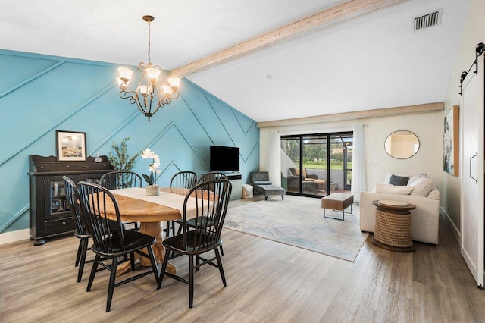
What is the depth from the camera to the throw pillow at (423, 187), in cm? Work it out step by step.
Edges: (412, 186), (434, 186)
Real size parallel to the image plane ≈ 32.2 cm
Size in pixels = 434 − 412 = 22 px
Focal length ≈ 230 px
Depth = focal length × real size ÷ size in pixels = 230 × 32.2 ÷ 22 = 336.6 cm
